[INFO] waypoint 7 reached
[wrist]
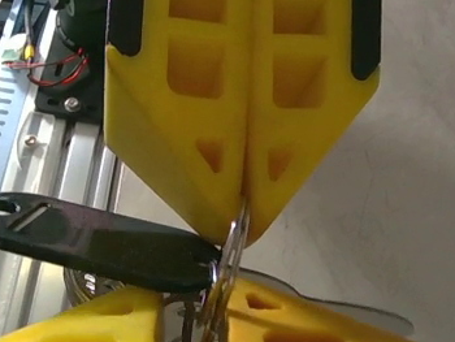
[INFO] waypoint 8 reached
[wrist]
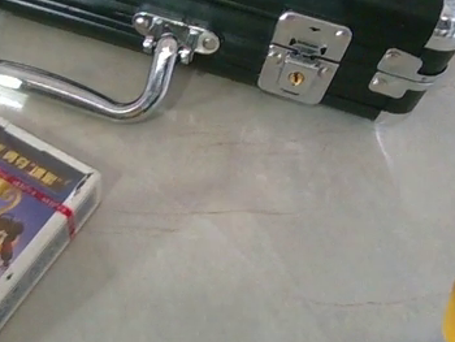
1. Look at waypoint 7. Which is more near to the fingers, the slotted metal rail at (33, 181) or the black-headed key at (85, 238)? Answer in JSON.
{"value": "black-headed key"}
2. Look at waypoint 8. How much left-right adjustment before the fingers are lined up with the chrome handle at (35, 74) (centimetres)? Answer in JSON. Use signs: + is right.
{"right_cm": -6.1}
